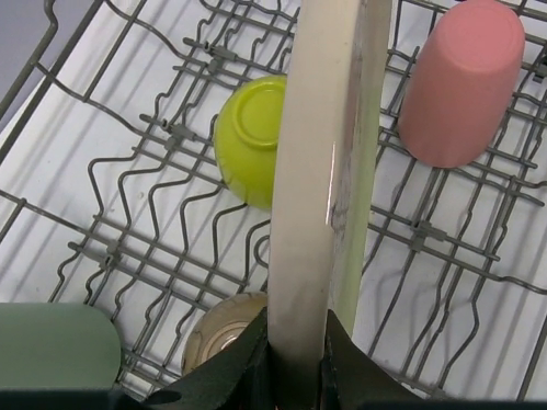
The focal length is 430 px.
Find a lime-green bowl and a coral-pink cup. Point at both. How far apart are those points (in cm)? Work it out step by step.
Lime-green bowl: at (246, 136), depth ~ 30.8 cm
Coral-pink cup: at (467, 68), depth ~ 25.9 cm
Difference across the image ~ 14.5 cm
Depth difference = 30.8 - 25.9 = 4.9 cm
Straight-line distance = sqrt(difference across the image**2 + depth difference**2) = sqrt(14.5**2 + 4.9**2) = 15.3 cm
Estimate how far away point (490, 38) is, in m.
0.253
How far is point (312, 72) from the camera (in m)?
0.095
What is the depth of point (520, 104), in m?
0.369
